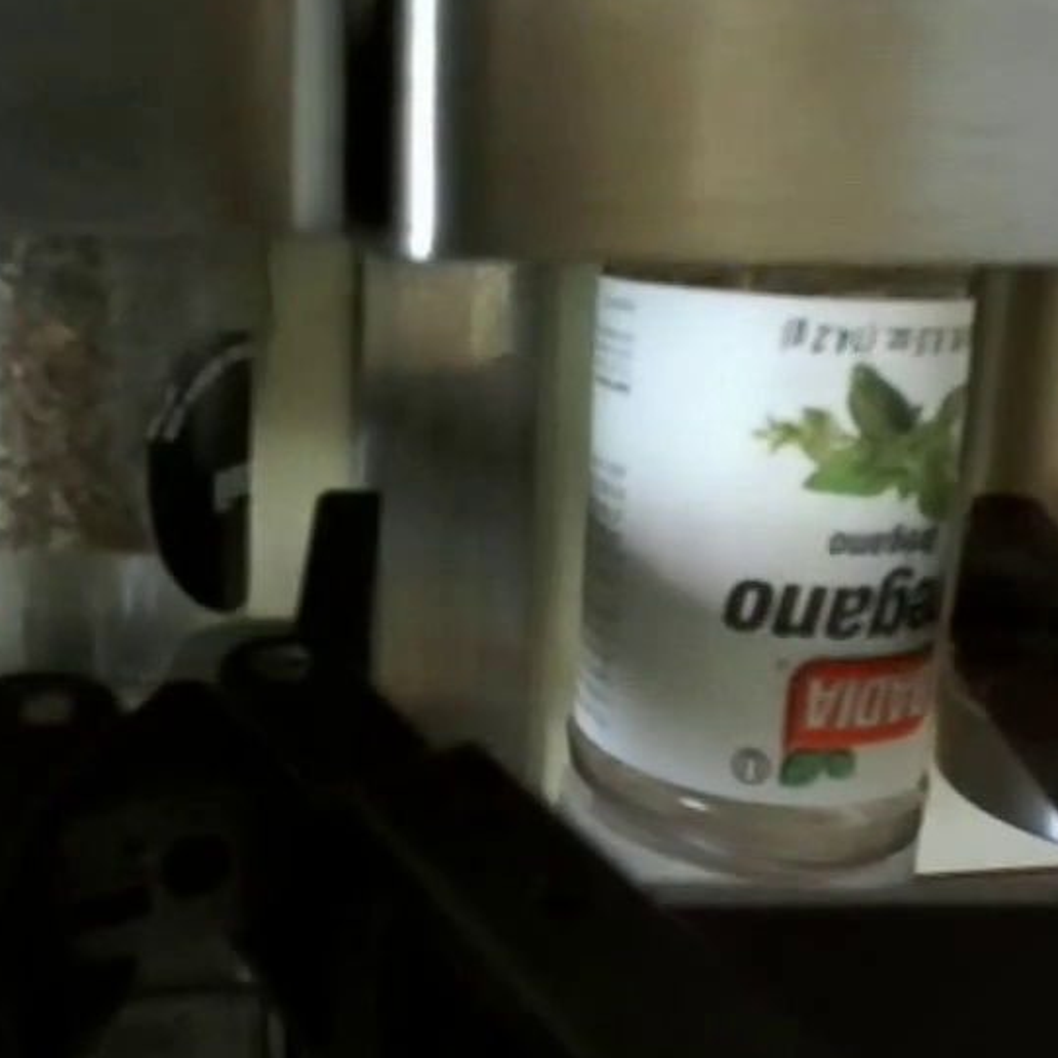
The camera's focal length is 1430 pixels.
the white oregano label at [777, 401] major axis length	6 cm.
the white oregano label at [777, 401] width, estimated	4 cm.
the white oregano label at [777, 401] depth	16 cm.
